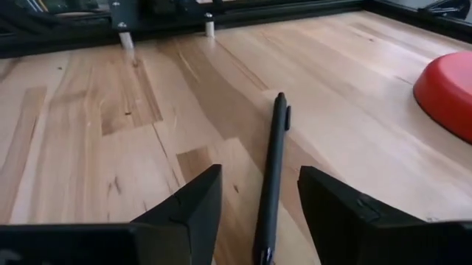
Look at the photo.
The distance from the gripper fingertips to the black pen at pixel 266,227 is what?

~1 inch

